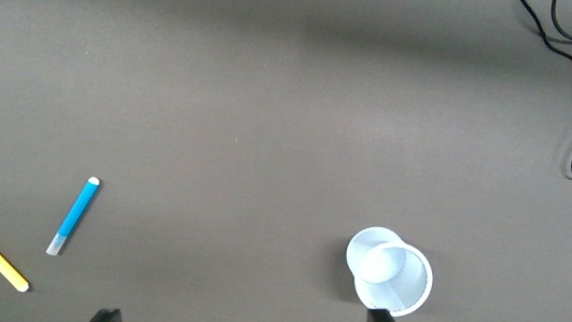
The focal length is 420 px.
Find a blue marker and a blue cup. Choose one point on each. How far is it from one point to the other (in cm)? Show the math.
Blue marker: at (73, 215), depth ~ 59.2 cm
Blue cup: at (390, 274), depth ~ 56.9 cm
Offset in the image plane ~ 45.1 cm
Depth offset = 59.2 - 56.9 = 2.3 cm
Straight-line distance = sqrt(offset in the image plane**2 + depth offset**2) = sqrt(45.1**2 + 2.3**2) = 45.2 cm
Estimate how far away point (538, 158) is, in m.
0.557
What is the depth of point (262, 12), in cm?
56.0
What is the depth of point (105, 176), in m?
0.593
